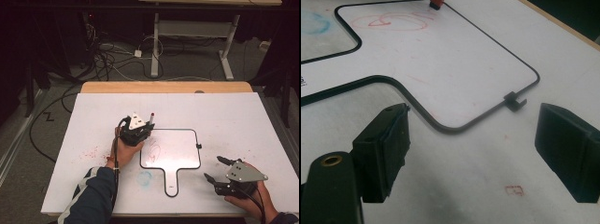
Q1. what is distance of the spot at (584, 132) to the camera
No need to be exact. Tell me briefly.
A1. Close to 7 cm.

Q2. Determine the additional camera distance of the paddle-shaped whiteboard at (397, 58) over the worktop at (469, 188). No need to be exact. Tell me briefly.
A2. Just about 6 cm.

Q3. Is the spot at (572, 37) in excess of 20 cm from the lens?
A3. Yep.

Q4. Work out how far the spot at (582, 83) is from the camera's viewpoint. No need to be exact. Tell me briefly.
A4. Roughly 27 cm.

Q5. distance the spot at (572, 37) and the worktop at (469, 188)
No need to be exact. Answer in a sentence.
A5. My estimate is 36 cm.

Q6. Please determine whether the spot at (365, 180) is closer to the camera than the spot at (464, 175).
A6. Yep.

